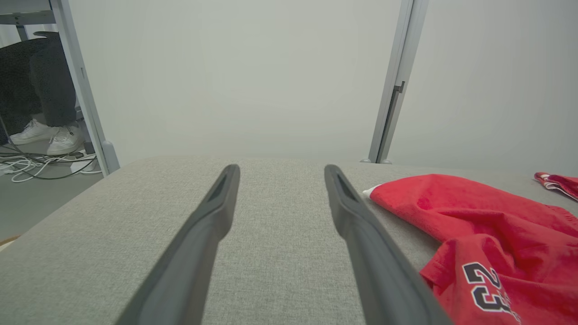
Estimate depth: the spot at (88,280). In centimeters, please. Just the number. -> 20.5
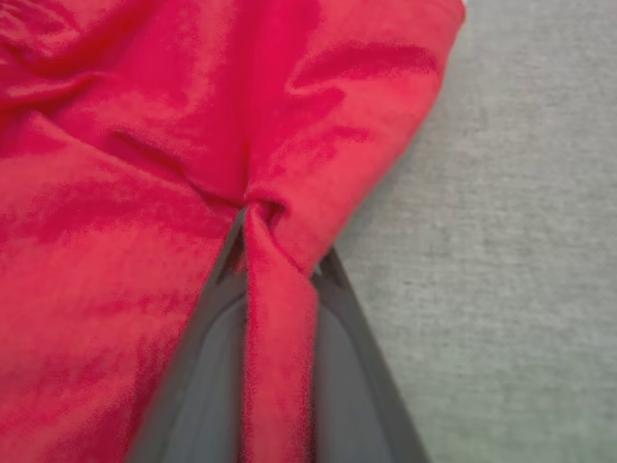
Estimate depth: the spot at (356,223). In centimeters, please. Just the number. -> 10.6
